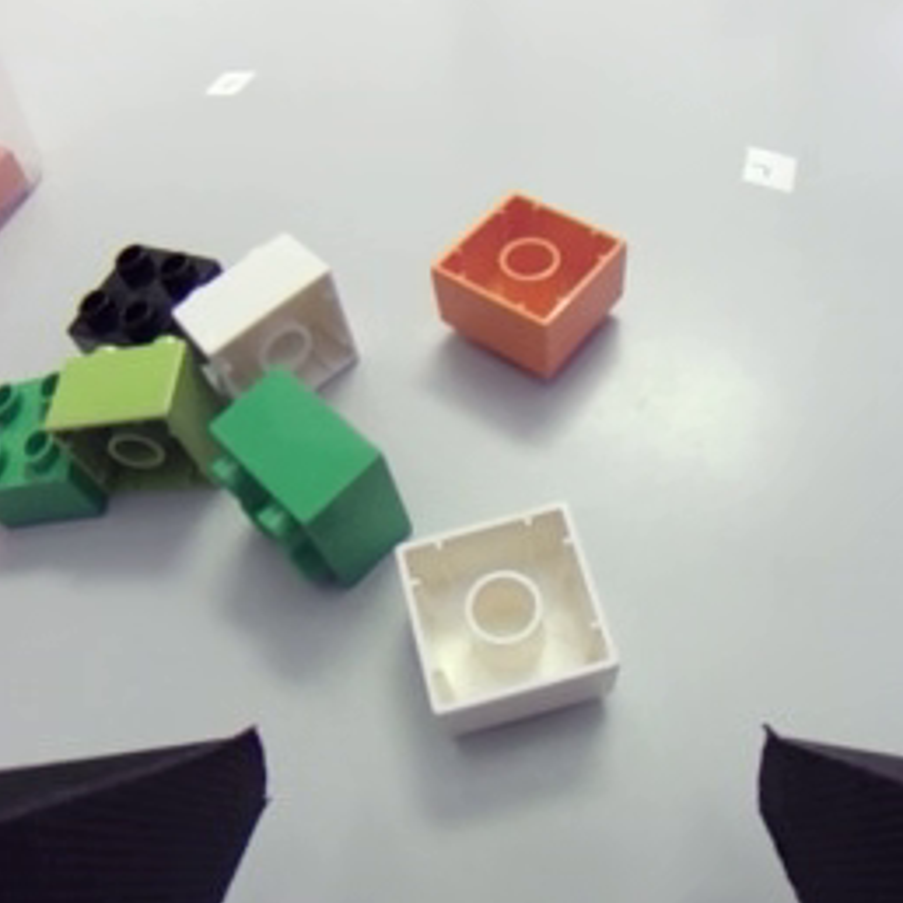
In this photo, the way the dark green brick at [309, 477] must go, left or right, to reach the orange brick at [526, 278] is right.
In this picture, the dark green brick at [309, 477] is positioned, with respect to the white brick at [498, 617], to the left.
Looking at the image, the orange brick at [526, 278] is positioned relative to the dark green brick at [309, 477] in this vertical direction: up.
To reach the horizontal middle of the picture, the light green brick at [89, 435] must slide right.
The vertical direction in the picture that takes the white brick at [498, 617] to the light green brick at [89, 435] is up.
